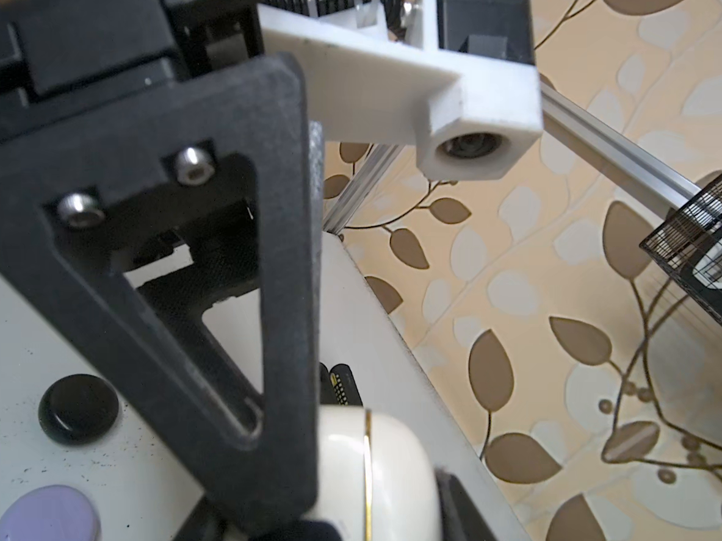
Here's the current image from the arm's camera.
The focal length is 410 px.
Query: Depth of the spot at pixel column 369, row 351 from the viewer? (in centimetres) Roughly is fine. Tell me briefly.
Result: Approximately 63 cm.
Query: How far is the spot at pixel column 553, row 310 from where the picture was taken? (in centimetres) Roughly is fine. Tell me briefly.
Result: The depth is 62 cm.
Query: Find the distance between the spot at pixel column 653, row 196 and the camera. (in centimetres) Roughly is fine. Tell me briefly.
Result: 58 cm.
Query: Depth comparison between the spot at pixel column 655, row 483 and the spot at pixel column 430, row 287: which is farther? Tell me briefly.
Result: Farther: the spot at pixel column 430, row 287
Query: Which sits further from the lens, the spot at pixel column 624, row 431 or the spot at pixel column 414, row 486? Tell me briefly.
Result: The spot at pixel column 624, row 431 is further.
